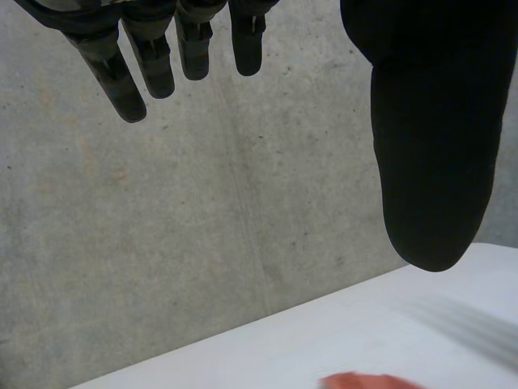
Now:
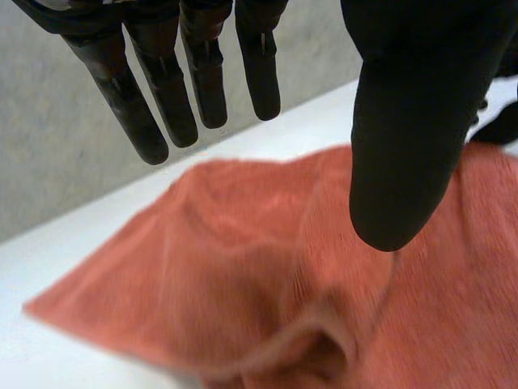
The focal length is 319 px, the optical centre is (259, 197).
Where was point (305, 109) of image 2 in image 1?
[388, 282]
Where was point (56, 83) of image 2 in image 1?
[171, 242]
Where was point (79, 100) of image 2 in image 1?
[185, 257]
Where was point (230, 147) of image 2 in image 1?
[311, 316]
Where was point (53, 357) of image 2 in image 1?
out of view
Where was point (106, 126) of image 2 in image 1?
[201, 281]
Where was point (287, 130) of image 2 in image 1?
[373, 313]
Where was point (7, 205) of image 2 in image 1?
[101, 344]
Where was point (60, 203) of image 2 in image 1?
[144, 347]
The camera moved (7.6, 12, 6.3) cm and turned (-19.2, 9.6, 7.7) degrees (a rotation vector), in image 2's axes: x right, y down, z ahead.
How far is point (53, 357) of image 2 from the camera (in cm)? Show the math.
In image 1: out of view, so can't triangulate
Depth ~ 32.8 cm
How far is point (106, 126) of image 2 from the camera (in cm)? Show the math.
In image 1: (201, 281)
Lens distortion: small
Corrected for the turn = (201, 281) rotated by (19.2, -9.6, -7.7) degrees = (151, 184)
Parallax in y = 184 - 126 = 58 px
Pixels from centre = 184 - 197 = -13 px
Depth = (focal length * move down - pixels from centre * move ahead) / parallax = (319 * 12 - (-13) * 6.3) / 58 = (3828 - (-81.9)) / 58 = 3909.9 / 58 = 67.4 cm
